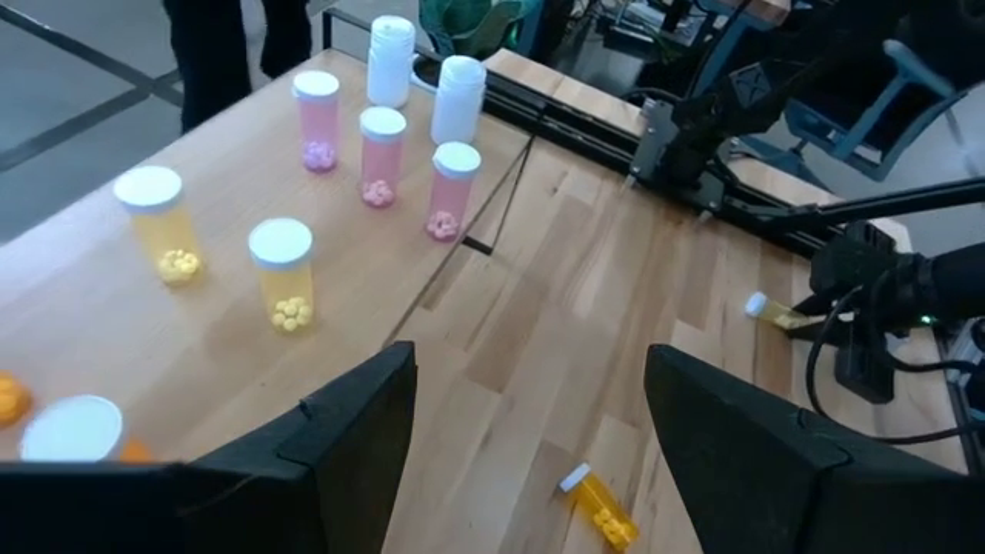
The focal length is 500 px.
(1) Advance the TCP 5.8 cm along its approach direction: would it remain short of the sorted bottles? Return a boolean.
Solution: true
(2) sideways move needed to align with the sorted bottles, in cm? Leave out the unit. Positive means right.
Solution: -10.5
